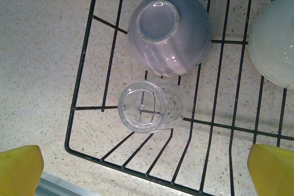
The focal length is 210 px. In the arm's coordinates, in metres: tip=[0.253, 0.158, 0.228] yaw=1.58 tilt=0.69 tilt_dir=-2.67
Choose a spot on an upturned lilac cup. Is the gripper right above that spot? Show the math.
Upturned lilac cup: at (169, 35)
Spot straight below the gripper: (197, 124)
Error right in the picture ~ -0.015 m
Error up in the picture ~ 0.103 m
Picture right, in the arm's axes = (cos(yaw), sin(yaw)) = (cos(1.58), sin(1.58)) = (-0.009, 1.000)
Picture up, in the arm's axes = (-sin(yaw), cos(yaw)) = (-1.000, -0.009)
Move = error right * picture right + error up * picture up = -0.015 * (-0.009, 1.000) + 0.103 * (-1.000, -0.009) = (-0.103, -0.016) m
Goal = tip + move = (0.253, 0.158) + (-0.103, -0.016) = (0.150, 0.142) m
Length of the move = sqrt((-0.103)**2 + (-0.016)**2) = 0.104 m
Lined up (within 0.02 m)? 0.104 >= 0.02, so no
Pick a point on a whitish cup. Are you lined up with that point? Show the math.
Whitish cup: at (283, 40)
Spot straight below the gripper: (197, 124)
Error right in the picture ~ 0.095 m
Error up in the picture ~ 0.086 m
Picture right, in the arm's axes = (cos(yaw), sin(yaw)) = (cos(1.58), sin(1.58)) = (-0.009, 1.000)
Picture up, in the arm's axes = (-sin(yaw), cos(yaw)) = (-1.000, -0.009)
Move = error right * picture right + error up * picture up = 0.095 * (-0.009, 1.000) + 0.086 * (-1.000, -0.009) = (-0.087, 0.094) m
Goal = tip + move = (0.253, 0.158) + (-0.087, 0.094) = (0.166, 0.252) m
Length of the move = sqrt((-0.087)**2 + 0.094**2) = 0.128 m
Lined up (within 0.02 m)? 0.128 >= 0.02, so no
